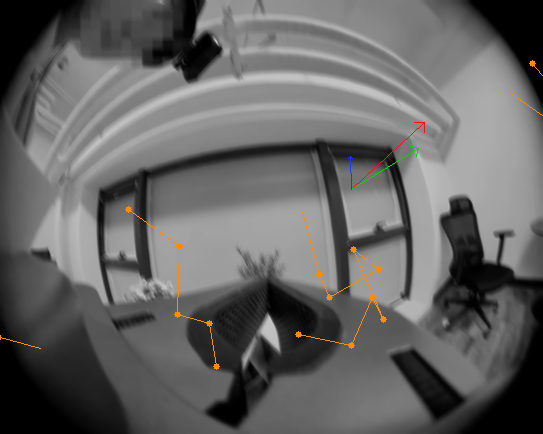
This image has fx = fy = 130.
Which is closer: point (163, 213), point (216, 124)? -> point (216, 124)
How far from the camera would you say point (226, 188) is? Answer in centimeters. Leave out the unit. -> 98.2
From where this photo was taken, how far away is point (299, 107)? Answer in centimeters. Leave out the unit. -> 72.9
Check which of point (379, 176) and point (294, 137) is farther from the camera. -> point (379, 176)
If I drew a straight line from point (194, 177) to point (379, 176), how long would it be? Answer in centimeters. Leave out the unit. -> 178.4
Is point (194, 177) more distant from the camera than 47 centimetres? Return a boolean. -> true
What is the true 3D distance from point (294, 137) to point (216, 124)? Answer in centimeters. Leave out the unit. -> 58.5
